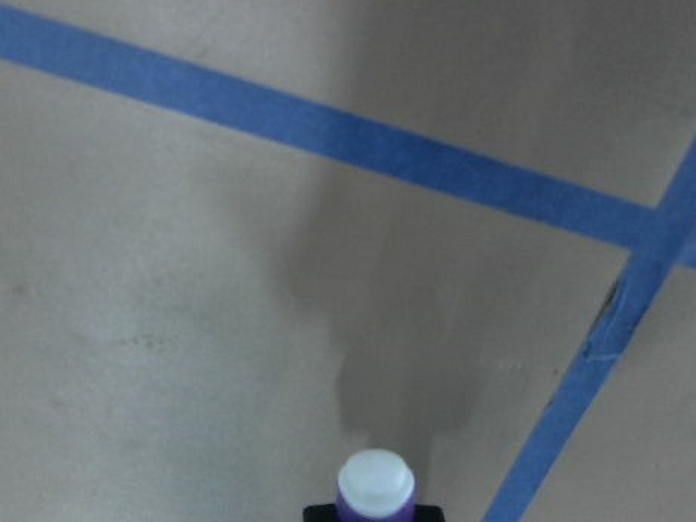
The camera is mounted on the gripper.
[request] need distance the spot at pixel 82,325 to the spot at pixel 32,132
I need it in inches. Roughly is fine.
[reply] About 2 in.
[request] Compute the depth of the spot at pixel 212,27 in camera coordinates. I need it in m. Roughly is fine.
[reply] About 0.13 m.
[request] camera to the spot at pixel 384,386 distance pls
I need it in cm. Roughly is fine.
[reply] About 17 cm.
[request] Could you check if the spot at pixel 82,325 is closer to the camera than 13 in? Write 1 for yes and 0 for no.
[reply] 1
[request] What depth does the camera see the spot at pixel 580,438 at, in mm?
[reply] About 180 mm.
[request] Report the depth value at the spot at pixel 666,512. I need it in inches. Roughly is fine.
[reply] About 8 in.
